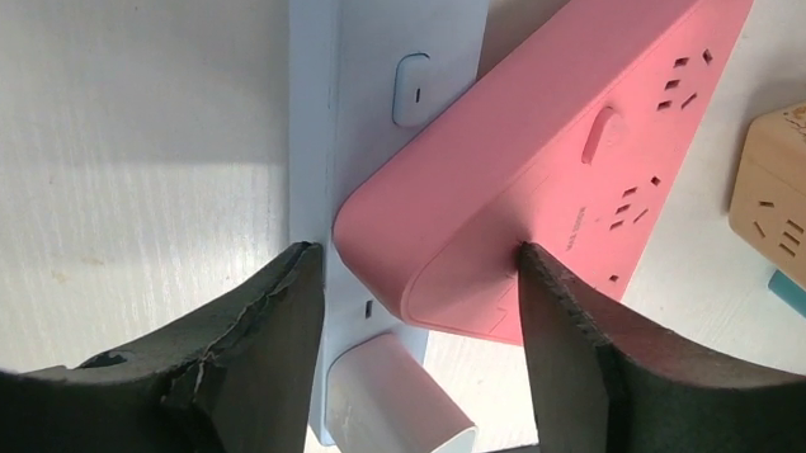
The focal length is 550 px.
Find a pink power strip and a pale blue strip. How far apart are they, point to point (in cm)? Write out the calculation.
Pink power strip: at (555, 170), depth ≈ 13.2 cm
Pale blue strip: at (390, 43), depth ≈ 12.2 cm
Difference in the image plane ≈ 4.8 cm
Depth difference = 13.2 - 12.2 = 1.0 cm
Straight-line distance = √(difference in the image plane² + depth difference²) = √(4.8² + 1.0²) = 4.9 cm
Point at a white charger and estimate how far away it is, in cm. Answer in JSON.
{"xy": [403, 418], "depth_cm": 15.6}
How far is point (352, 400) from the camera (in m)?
0.165
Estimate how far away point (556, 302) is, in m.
0.104
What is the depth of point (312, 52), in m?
0.124
